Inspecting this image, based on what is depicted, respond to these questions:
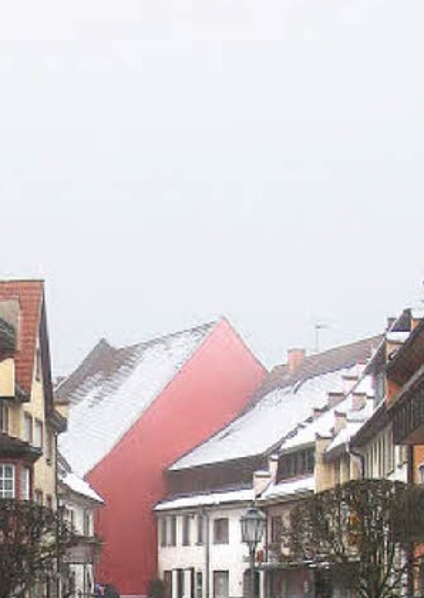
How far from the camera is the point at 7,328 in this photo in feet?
184

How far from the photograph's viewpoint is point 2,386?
2428 inches

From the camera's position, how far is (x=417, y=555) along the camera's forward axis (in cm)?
4601

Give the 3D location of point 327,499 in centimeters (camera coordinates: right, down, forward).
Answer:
(282, 486, 4379)

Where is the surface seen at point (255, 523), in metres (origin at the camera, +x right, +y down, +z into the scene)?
(1.01, 5.19, 41.67)

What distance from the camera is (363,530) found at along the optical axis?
41.3 m

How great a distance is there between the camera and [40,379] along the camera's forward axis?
69.1 metres

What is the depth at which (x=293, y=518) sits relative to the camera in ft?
152

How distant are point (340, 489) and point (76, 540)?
22.5 feet

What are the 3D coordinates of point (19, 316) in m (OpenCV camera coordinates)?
(-6.35, 0.58, 59.22)

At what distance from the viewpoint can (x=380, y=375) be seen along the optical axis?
71080mm

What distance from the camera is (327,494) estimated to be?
44.0 m

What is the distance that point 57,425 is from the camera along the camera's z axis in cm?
7571
